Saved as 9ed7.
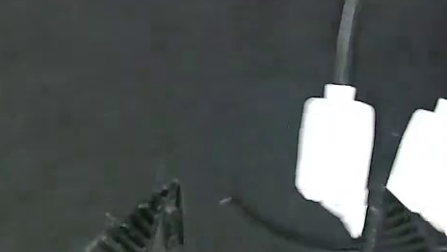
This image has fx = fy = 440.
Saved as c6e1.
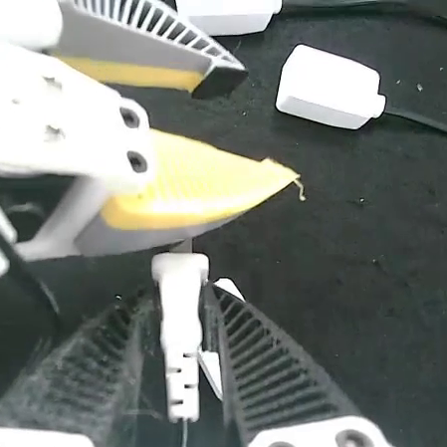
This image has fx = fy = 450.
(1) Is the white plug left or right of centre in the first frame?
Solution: right
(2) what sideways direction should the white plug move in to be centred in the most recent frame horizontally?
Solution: left
